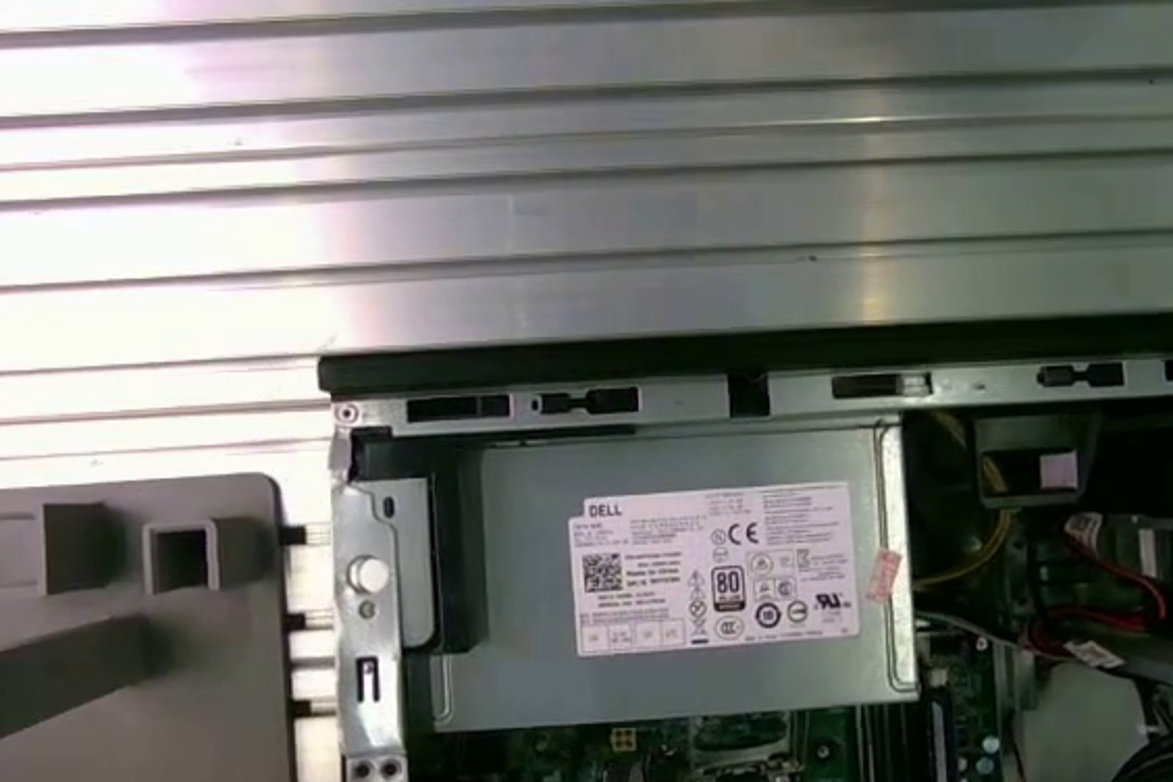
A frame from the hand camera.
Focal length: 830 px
How long is the box, as best you can tell (cm)? A rough figure will do. Digits only.

11

Check whether the box measures more than 5 cm from side to side. Return a boolean.

true

Which sits in front relative to the camera, the tray or the box?

box

